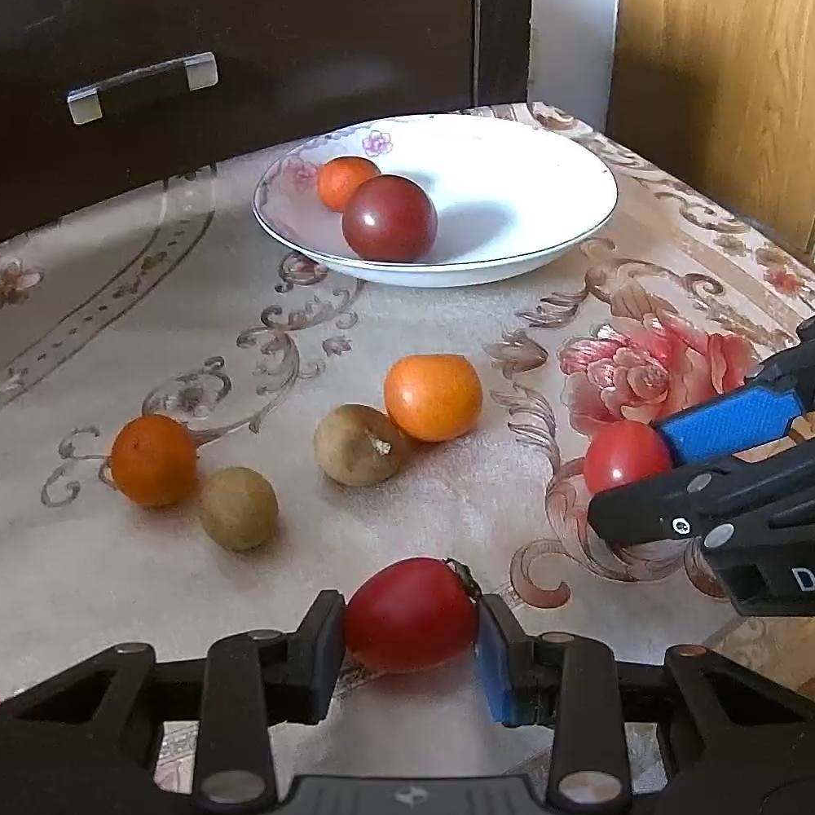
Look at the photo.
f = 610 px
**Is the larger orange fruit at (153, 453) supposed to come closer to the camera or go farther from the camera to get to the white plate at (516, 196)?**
Farther

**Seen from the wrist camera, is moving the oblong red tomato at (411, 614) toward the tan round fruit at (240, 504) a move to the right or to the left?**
Left

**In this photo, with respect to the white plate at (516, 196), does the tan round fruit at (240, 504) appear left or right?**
Left

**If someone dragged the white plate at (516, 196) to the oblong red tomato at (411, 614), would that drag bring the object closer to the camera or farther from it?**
Closer

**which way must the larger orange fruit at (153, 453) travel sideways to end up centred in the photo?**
Right

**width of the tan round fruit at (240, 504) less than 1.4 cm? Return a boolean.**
False

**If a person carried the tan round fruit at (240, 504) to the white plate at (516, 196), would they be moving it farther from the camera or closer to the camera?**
Farther

